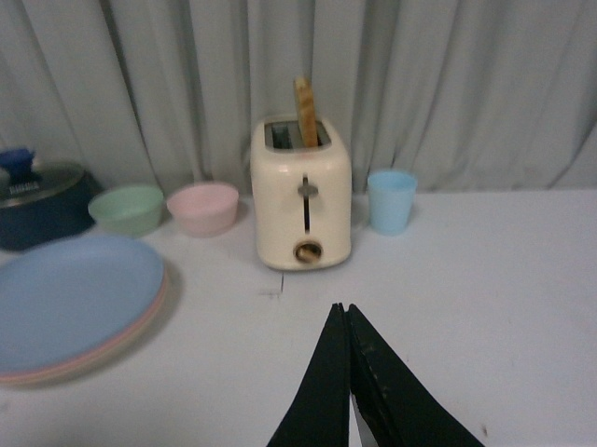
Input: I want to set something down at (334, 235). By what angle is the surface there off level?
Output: 86°.
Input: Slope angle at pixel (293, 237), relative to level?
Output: 84°.
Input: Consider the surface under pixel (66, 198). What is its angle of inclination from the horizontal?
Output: 89°.
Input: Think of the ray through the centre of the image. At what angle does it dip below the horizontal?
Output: 31°.
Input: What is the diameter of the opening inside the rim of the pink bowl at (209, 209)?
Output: 4.3 in.
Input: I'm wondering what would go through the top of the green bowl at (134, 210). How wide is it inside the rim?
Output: 4.3 in.
